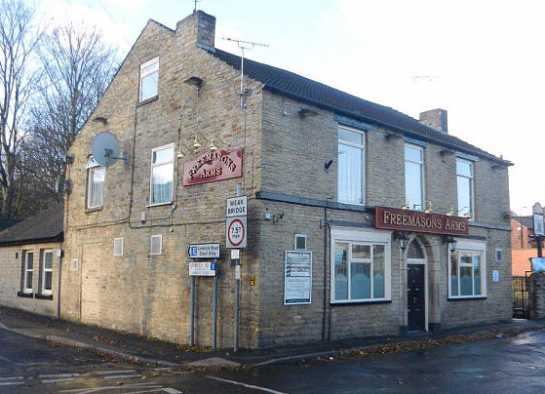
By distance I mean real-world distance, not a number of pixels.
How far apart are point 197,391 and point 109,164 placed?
10.6m

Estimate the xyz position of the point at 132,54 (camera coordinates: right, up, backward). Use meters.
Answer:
(-4.79, 4.87, -18.76)

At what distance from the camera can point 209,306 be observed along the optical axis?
552 inches

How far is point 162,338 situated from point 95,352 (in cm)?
222

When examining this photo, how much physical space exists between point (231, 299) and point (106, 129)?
909 centimetres

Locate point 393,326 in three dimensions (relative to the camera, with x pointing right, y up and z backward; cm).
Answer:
(349, -373, -1623)

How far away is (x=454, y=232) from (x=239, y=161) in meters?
8.50

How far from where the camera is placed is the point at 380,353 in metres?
13.4

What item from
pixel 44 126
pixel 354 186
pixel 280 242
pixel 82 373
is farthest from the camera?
pixel 44 126

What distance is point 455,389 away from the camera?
9272 millimetres

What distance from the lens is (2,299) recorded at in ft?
79.3

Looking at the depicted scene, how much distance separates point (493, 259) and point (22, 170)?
27524 millimetres

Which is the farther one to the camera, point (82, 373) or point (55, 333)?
point (55, 333)

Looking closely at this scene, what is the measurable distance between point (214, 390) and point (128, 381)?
189 centimetres

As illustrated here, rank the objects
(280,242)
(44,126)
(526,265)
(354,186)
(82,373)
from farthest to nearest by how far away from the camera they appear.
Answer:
1. (526,265)
2. (44,126)
3. (354,186)
4. (280,242)
5. (82,373)

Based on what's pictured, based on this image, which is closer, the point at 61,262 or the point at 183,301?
the point at 183,301

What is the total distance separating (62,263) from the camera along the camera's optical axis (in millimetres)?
20449

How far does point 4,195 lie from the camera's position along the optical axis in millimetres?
33343

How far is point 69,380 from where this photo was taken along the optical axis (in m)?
9.98

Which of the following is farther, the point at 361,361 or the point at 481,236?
the point at 481,236

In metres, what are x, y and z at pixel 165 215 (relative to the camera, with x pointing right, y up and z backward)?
(-3.09, -0.52, -15.96)

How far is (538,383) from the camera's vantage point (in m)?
9.88

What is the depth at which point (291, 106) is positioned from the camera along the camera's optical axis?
554 inches
